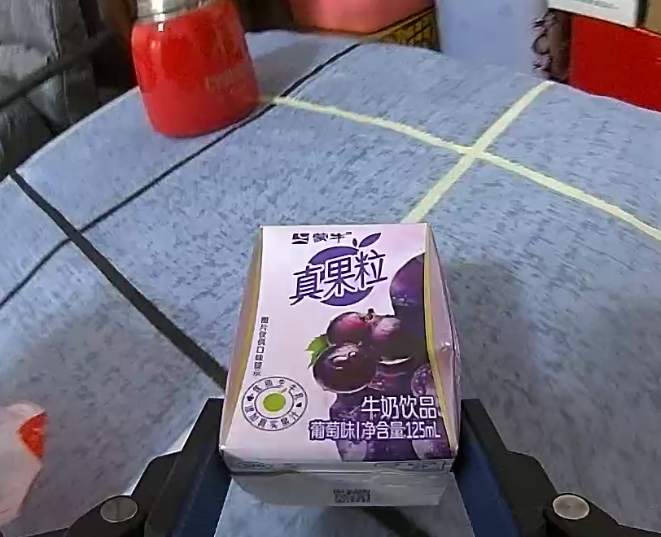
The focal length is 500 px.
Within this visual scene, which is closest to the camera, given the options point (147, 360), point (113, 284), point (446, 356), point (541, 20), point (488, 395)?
point (446, 356)

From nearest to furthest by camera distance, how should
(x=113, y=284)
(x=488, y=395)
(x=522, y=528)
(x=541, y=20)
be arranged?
1. (x=522, y=528)
2. (x=488, y=395)
3. (x=113, y=284)
4. (x=541, y=20)

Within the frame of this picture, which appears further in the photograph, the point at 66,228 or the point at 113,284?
the point at 66,228

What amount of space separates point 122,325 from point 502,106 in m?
0.243

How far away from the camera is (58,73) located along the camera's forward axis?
0.411 meters

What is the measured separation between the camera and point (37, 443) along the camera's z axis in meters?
0.130

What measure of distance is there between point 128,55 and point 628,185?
1.590ft

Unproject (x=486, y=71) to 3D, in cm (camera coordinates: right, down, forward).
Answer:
(10.8, -13.8, 31.9)

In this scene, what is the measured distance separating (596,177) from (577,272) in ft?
0.226

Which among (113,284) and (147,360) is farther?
(113,284)

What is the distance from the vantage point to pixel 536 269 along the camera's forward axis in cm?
18.9

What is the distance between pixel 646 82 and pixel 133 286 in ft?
1.965

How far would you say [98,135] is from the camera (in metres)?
0.355

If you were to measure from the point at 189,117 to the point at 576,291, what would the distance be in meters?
0.256

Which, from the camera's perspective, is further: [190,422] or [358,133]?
[358,133]

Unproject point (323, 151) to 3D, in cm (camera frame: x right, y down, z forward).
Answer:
(-0.4, -6.5, 27.3)

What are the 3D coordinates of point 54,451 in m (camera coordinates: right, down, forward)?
(-0.108, 0.070, 0.165)

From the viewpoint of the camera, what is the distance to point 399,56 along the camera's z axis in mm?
352

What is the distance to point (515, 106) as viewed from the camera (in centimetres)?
27.7

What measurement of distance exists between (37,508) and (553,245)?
0.232m

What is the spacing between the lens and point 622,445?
0.133 m

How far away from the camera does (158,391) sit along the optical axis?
0.179m

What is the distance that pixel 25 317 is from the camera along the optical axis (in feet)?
0.730
